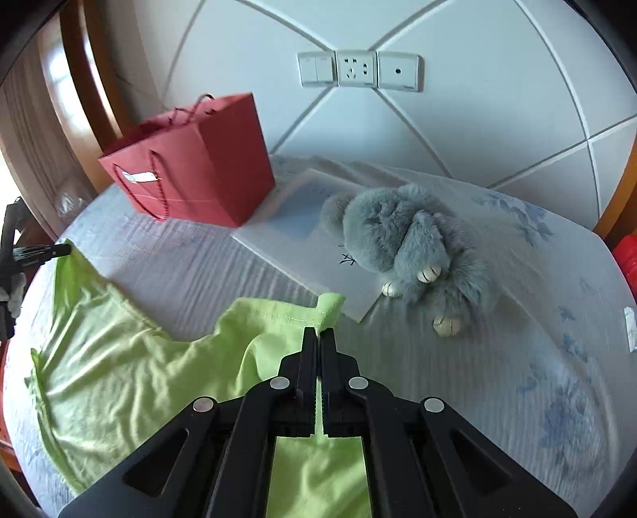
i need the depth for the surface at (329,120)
Maybe 49.5cm.
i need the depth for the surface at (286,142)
It's 57.5cm away.
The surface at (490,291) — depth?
Estimated at 16.9cm.
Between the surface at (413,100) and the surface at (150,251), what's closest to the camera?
It's the surface at (150,251).
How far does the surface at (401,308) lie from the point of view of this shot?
Close to 21.2cm.
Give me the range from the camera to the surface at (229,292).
I'd estimate 24.3cm.
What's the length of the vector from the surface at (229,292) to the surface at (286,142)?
Approximately 48.8cm.
